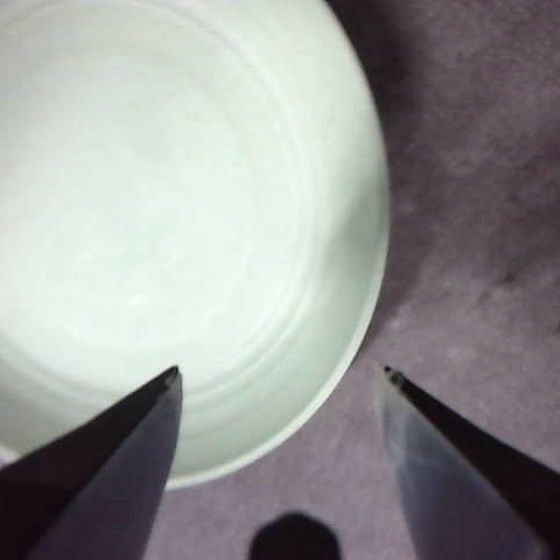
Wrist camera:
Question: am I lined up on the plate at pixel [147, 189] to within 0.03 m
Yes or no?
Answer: no

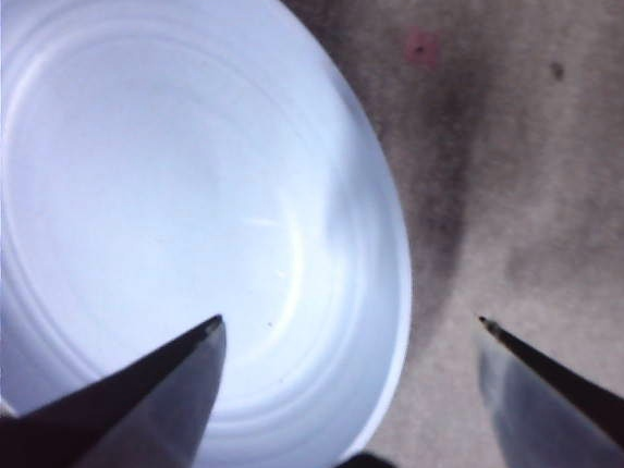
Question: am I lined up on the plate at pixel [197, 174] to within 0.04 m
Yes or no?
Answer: no

